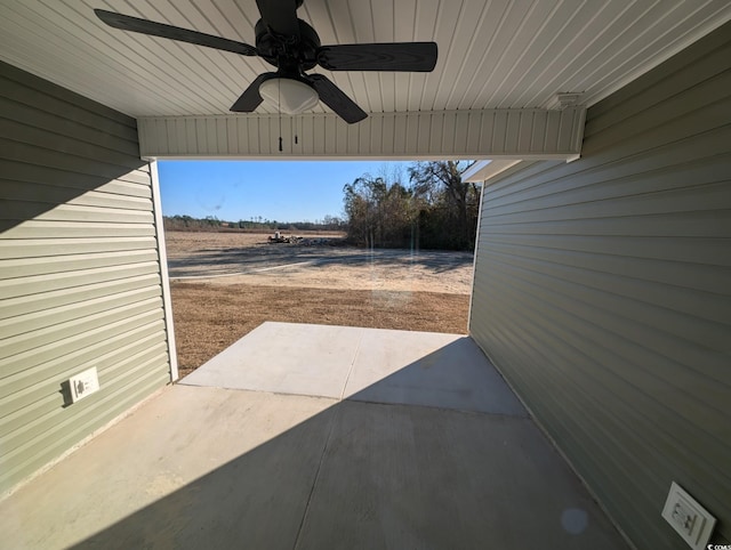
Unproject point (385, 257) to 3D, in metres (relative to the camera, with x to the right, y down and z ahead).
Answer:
(0.83, -0.73, 10.91)

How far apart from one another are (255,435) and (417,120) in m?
2.62

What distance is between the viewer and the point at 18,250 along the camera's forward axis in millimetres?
1500

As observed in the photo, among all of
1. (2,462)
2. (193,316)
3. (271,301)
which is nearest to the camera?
(2,462)

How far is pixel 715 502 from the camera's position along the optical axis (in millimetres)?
980

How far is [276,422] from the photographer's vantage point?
6.75 feet

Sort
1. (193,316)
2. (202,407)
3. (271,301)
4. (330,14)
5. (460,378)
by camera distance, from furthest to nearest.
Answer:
(271,301), (193,316), (460,378), (202,407), (330,14)

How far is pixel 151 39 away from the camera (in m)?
1.22

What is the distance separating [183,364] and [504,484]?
3185 mm

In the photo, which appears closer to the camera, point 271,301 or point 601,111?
point 601,111

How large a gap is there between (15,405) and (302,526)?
1740mm

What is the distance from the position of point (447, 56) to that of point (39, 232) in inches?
99.3

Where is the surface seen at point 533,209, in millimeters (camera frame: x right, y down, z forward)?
(1504, -586, 2355)

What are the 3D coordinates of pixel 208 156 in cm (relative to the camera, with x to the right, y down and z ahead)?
(-129, -97, 217)

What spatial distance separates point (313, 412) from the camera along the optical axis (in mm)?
2178

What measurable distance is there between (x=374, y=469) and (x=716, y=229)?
2022mm

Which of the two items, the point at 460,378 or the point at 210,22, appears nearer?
the point at 210,22

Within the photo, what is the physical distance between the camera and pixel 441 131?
1.97 m

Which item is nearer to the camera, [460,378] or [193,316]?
[460,378]

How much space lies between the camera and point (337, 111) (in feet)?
4.47

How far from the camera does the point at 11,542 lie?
49.0 inches

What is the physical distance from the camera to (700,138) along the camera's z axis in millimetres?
1073

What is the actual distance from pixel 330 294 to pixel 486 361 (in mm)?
3814
